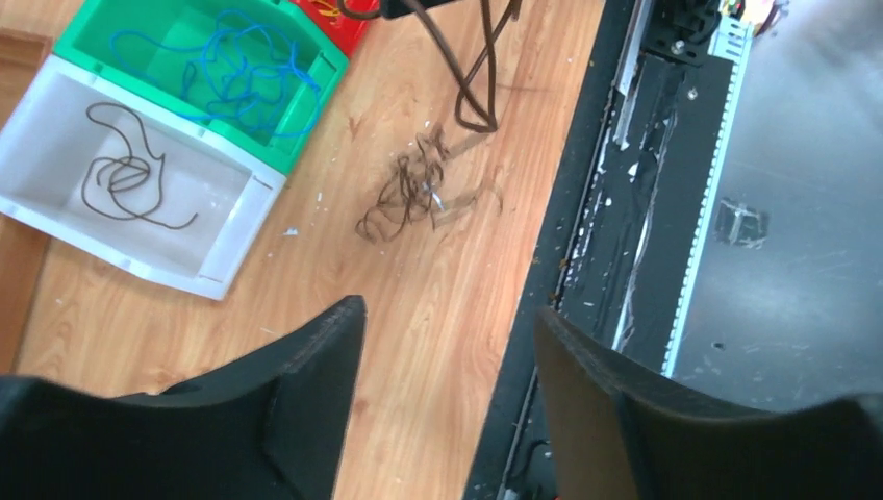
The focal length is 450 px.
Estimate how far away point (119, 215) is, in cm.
39.8
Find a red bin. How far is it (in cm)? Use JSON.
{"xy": [345, 30], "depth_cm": 39.7}
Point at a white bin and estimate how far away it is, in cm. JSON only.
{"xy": [222, 186], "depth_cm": 41.2}
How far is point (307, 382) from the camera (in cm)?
8.4
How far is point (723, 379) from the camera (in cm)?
44.6
